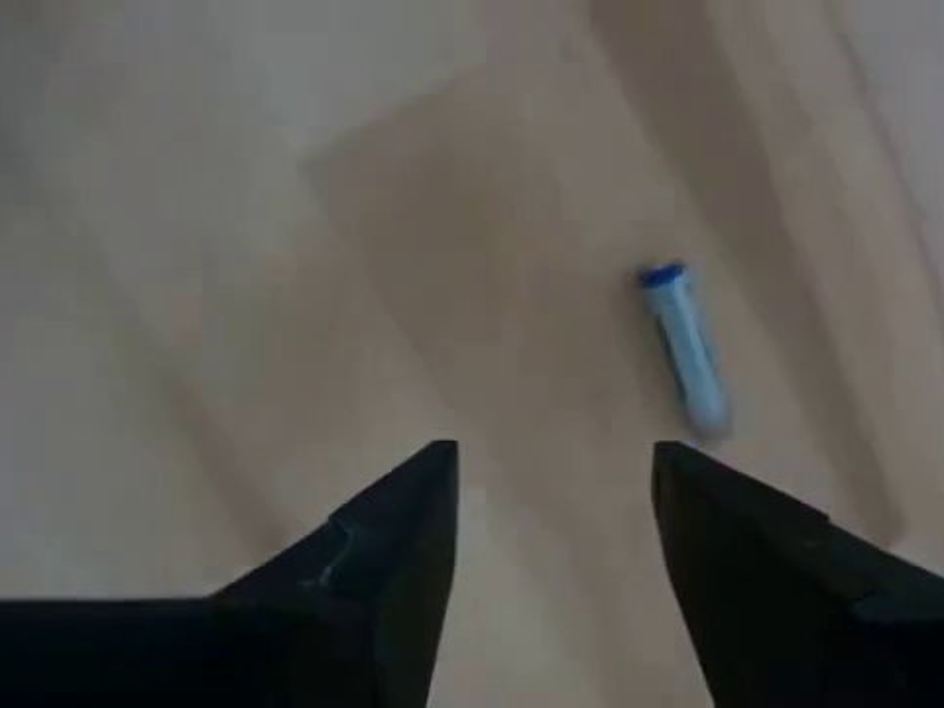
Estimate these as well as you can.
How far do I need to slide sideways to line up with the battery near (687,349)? 3.6 cm right.
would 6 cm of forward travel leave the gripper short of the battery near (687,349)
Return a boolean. False
